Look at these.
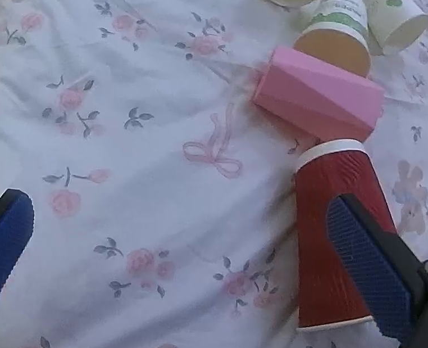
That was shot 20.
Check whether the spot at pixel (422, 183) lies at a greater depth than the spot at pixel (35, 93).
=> yes
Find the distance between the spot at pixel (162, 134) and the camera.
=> 0.257m
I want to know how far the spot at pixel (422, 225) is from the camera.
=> 0.294m
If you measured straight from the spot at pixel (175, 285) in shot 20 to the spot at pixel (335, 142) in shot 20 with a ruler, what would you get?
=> 0.150m
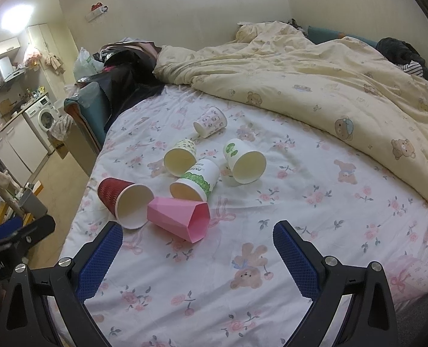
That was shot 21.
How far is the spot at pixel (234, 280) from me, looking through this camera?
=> 0.229m
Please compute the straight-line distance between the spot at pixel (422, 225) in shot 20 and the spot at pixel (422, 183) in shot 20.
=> 0.045m
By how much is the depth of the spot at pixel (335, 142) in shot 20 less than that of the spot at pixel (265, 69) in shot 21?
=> 0.410m
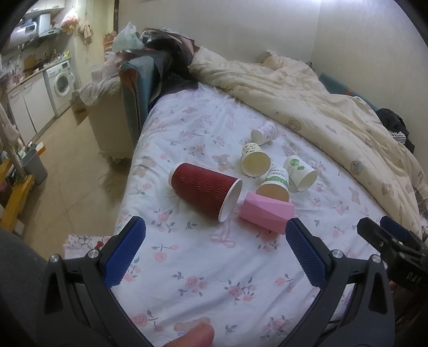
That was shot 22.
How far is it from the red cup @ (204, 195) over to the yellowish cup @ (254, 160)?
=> 0.161m
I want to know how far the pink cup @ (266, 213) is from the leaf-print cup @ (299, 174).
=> 0.159m
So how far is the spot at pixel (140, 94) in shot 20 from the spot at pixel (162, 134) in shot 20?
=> 0.038m
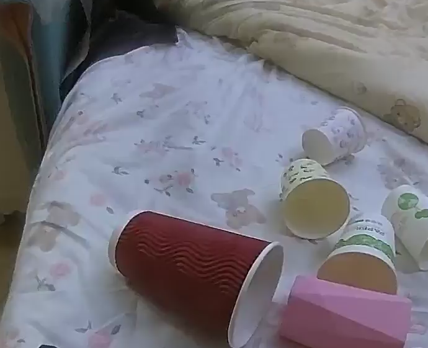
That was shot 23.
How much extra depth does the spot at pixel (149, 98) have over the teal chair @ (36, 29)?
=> 0.119m
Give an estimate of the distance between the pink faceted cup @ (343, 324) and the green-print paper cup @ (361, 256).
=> 0.061m
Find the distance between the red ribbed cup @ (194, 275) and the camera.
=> 0.262m
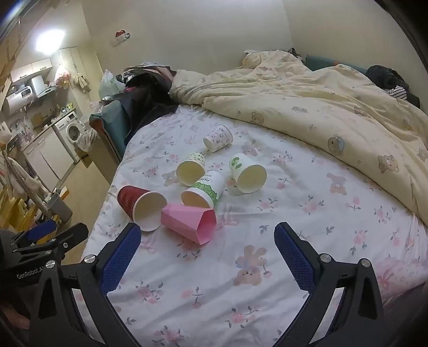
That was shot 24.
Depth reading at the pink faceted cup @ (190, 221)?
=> 0.266m
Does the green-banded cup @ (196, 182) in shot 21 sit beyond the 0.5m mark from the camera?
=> no
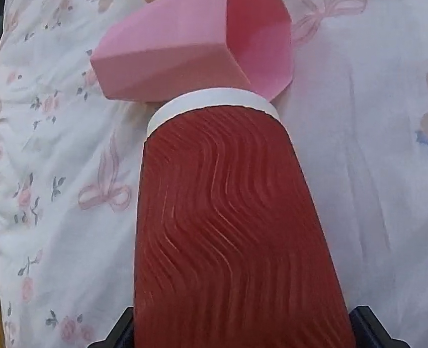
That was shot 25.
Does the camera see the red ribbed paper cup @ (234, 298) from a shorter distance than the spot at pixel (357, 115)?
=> yes
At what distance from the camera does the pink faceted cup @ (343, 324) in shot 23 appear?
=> 0.253m
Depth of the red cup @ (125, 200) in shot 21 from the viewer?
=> 0.299m
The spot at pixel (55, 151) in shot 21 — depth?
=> 1.908m
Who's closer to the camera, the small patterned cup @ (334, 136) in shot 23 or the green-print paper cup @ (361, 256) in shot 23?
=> the green-print paper cup
